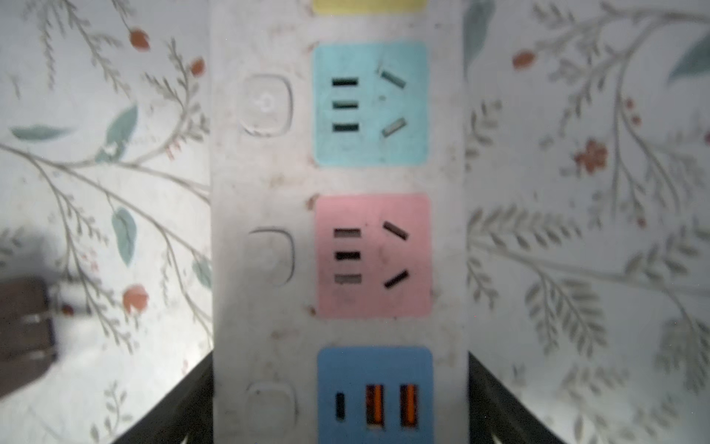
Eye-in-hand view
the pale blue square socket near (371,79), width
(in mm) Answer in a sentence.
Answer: The width of the pale blue square socket near (371,79) is 33 mm.
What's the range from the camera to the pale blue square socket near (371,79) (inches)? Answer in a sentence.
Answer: From the viewpoint of this photo, the pale blue square socket near (371,79) is 2.8 in away.
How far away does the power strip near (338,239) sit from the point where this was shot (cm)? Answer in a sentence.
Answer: Along the camera's viewing axis, the power strip near (338,239) is 7.1 cm out.
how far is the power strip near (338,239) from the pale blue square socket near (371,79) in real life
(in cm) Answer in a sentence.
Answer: From the pale blue square socket near (371,79) to the power strip near (338,239) it is 4.4 cm.
